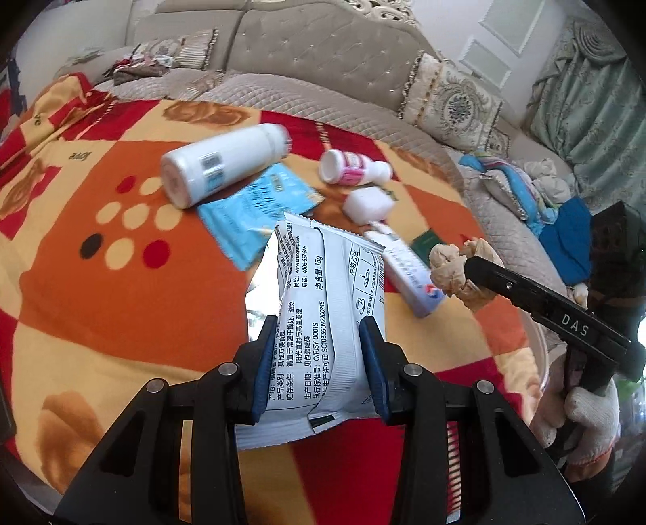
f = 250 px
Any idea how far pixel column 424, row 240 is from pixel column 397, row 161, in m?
0.264 meters
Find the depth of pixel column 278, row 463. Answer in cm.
12.8 centimeters
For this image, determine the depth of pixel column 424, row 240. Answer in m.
0.308 meters
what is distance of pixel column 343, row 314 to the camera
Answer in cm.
10.8 centimeters
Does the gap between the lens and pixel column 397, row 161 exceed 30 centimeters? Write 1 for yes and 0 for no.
1
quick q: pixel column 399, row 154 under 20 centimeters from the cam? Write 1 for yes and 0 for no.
0
